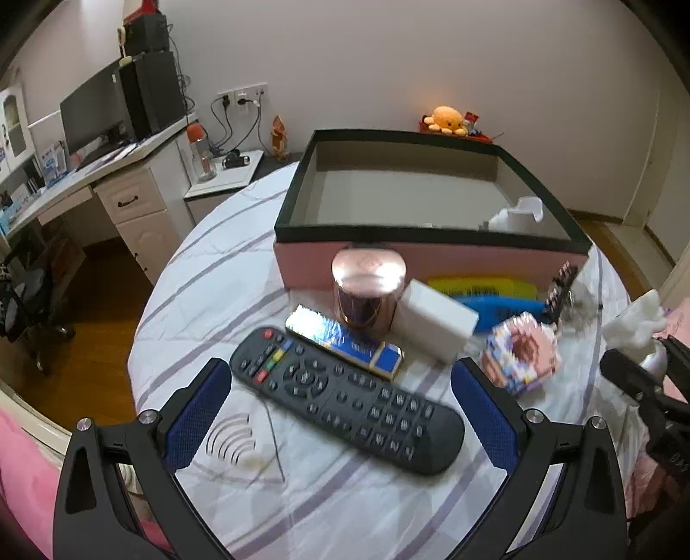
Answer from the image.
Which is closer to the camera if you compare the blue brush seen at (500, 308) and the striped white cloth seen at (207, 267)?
The blue brush.

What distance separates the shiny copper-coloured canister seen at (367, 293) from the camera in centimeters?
14.6 centimetres.

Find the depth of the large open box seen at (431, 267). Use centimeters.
18.5 centimetres.

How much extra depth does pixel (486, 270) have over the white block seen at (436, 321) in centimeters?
3.7 centimetres.

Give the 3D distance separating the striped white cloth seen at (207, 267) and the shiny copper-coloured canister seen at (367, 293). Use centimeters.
15.9 centimetres.

